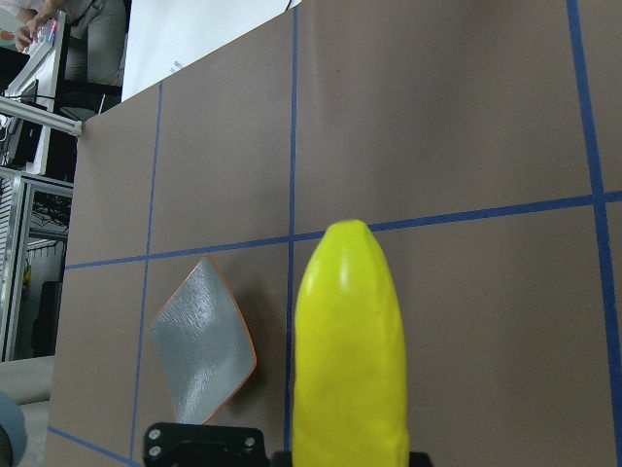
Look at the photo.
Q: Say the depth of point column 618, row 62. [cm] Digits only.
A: 44.3
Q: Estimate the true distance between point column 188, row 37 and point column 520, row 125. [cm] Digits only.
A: 96.0
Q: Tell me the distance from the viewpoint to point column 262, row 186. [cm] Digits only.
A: 74.8
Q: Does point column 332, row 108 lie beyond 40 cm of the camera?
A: yes
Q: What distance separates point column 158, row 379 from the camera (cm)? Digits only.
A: 85.2
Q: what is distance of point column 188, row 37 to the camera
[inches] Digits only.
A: 46.2
